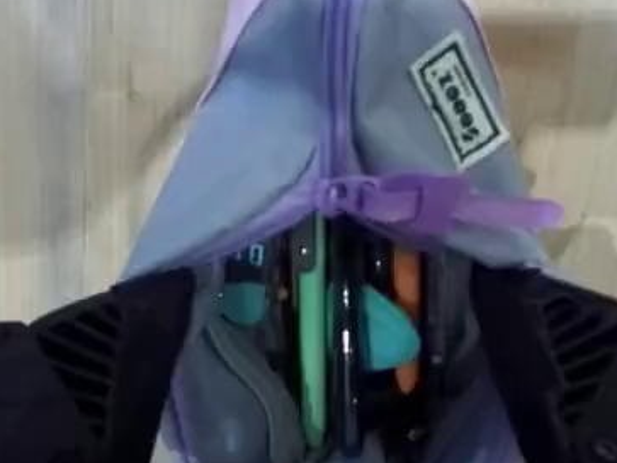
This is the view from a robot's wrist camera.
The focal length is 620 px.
- Estimate how far from the lens the bag near (337, 126) is. Reply in plain English.
- 17 centimetres, roughly.
- Is the small white tag near (459, 96) in front of the spot at (31, 172), as seen from the camera? Answer yes or no.
- Yes.
- Looking at this photo, what's the depth of the spot at (152, 155)? Reply in plain English.
- It's roughly 27 centimetres from the lens.
- I'm trying to tell which is farther from the camera, the spot at (14, 133) or the spot at (311, 319). Reply in plain English.
- The spot at (14, 133) is the farther one.
- i need the depth for the spot at (310, 327)
Reply in plain English.
- Its depth is about 23 centimetres.
- Tell me the distance from the viewpoint to the spot at (252, 222). Reply in plain English.
- Roughly 19 centimetres from the viewpoint.
- Where along the depth axis is the spot at (257, 148), counting from the camera? Reply in plain English.
- Close to 19 centimetres.
- Now find how far the spot at (311, 319) is from the small white tag near (459, 96). Reply in plain English.
- Estimated: 9 centimetres.
